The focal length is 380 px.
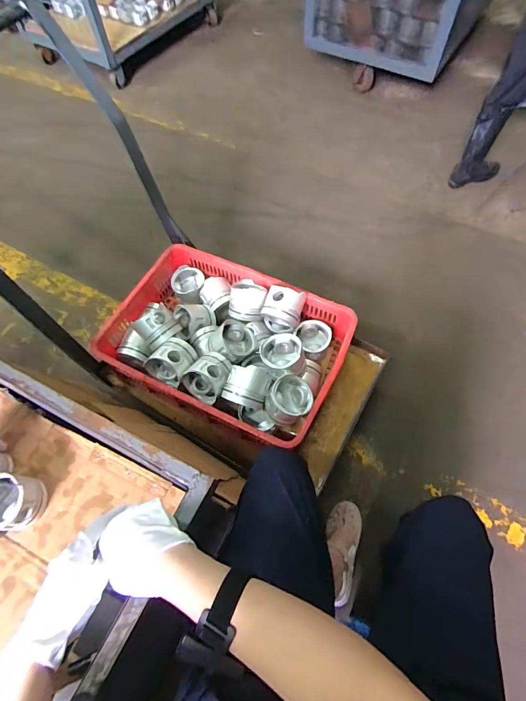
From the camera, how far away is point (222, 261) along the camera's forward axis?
3.710 ft

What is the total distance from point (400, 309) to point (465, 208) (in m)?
0.610

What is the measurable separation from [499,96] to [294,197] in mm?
829

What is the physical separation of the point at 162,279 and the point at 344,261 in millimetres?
697

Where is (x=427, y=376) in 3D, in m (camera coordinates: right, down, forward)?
(0.562, 0.090, 1.283)

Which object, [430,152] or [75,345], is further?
[430,152]

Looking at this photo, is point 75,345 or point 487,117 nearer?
point 75,345

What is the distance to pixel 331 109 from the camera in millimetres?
2062

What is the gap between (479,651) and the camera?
0.528 metres

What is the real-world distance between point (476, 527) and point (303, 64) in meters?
2.433

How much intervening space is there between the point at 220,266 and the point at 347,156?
1.029 metres

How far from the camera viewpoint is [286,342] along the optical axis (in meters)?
0.964

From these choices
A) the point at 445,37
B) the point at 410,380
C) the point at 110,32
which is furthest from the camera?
the point at 110,32

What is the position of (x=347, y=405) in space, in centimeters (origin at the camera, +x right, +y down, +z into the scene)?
(23.4, 15.2, 104.4)

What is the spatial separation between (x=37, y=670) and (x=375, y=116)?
2.306 metres

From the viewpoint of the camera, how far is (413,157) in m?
1.689

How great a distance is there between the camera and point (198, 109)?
2077 mm

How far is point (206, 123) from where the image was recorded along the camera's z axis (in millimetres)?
2044

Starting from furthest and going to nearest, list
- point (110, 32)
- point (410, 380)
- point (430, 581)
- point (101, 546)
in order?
point (110, 32) → point (410, 380) → point (430, 581) → point (101, 546)

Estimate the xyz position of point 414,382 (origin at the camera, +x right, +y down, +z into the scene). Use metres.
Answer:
(0.523, 0.111, 1.297)

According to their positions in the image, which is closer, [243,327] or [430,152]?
[243,327]

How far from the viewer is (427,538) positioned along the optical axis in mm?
646

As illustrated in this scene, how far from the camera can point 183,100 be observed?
208.9cm
